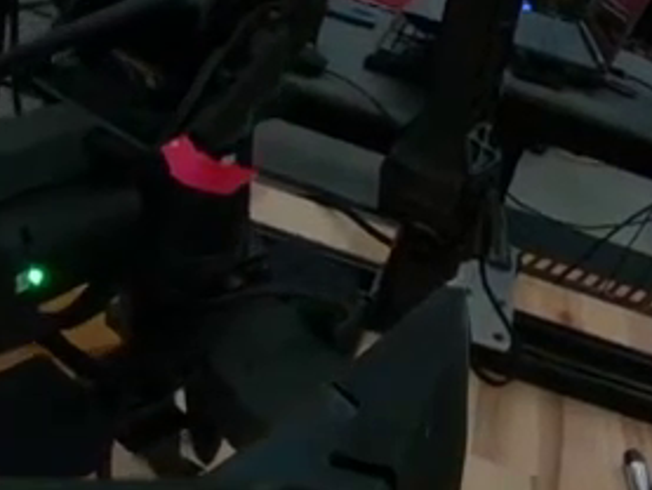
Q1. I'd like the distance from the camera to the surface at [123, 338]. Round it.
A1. The depth is 35 cm.

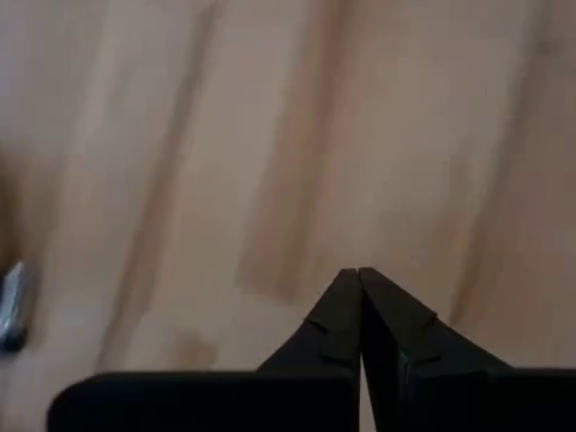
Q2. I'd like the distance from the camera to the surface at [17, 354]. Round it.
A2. The depth is 22 cm.

